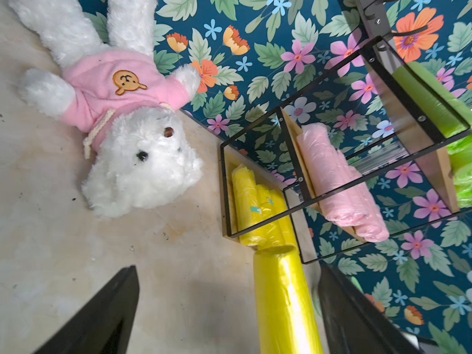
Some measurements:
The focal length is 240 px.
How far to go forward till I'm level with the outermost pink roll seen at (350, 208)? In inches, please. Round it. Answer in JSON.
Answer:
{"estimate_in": 8}
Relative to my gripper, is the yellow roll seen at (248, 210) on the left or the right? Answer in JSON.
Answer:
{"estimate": "right"}
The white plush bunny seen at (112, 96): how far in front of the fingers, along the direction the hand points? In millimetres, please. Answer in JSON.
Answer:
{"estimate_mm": 216}
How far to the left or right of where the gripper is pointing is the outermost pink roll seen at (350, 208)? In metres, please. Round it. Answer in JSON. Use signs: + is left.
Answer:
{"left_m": -0.17}
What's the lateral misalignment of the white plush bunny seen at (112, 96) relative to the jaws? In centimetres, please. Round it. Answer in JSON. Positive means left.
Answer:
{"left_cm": 14}
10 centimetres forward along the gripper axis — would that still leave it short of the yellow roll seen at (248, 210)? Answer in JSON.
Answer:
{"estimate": true}
